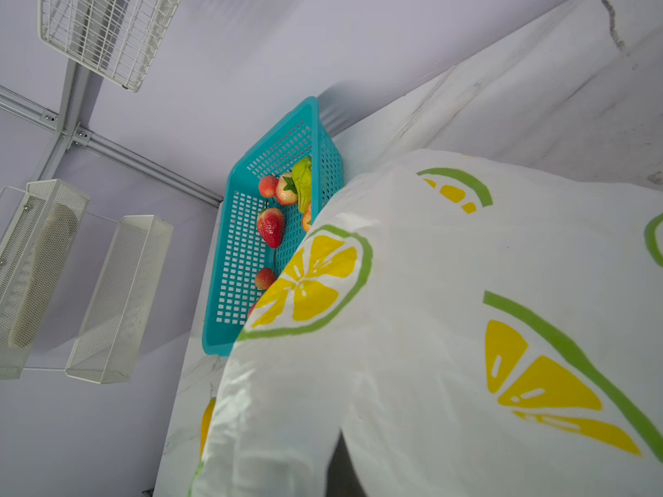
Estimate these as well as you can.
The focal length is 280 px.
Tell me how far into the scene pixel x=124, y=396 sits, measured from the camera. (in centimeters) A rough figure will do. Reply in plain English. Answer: From the lens, pixel x=124, y=396 is about 62 cm away.
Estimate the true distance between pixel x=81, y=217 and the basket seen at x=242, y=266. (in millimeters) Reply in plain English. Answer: Pixel x=81, y=217 and the basket seen at x=242, y=266 sit about 344 mm from each other.
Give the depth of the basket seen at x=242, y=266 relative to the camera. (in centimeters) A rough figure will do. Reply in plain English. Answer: Along the camera's viewing axis, the basket seen at x=242, y=266 is 53 cm out.
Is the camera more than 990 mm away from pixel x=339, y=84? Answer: no
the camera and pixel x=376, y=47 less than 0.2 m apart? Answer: no
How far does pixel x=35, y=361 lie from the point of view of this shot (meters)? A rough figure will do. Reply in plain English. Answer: Pixel x=35, y=361 sits 0.51 m from the camera.
